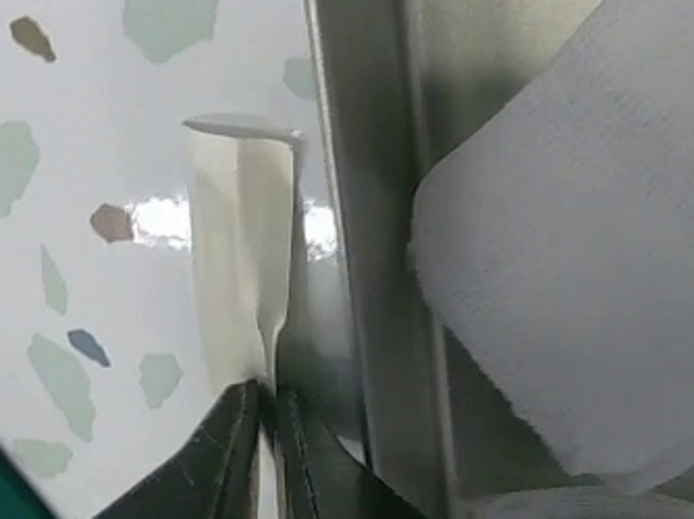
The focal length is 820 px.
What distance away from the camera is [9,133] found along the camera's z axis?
0.152m

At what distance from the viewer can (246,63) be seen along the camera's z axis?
4.97 inches

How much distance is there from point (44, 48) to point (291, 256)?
0.057 m

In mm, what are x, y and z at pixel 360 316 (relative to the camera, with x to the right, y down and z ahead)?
(2, 9, 124)

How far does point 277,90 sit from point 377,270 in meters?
0.032

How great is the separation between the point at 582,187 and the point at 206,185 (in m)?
0.061

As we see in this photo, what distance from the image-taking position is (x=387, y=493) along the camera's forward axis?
0.093m

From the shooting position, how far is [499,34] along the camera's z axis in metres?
0.110

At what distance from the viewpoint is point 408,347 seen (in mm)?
129

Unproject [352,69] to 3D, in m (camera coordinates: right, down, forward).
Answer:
(0.000, -0.026, 0.113)

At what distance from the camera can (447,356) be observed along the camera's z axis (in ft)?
0.435

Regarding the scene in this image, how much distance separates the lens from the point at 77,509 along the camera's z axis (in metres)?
0.193

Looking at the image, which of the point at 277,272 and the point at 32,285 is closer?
the point at 277,272

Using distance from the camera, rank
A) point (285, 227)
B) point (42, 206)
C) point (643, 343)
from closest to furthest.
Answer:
point (643, 343), point (285, 227), point (42, 206)

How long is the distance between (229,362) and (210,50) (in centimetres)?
5.6

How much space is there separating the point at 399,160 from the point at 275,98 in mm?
22

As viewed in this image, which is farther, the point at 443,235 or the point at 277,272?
the point at 277,272

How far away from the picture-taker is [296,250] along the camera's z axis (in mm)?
135

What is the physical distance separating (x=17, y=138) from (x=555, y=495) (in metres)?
0.115

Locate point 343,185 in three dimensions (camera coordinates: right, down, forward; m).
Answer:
(-0.001, -0.010, 0.117)

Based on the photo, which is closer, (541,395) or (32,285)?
(541,395)

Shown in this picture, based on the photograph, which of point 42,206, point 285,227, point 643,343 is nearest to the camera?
point 643,343

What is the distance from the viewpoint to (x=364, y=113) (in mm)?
115
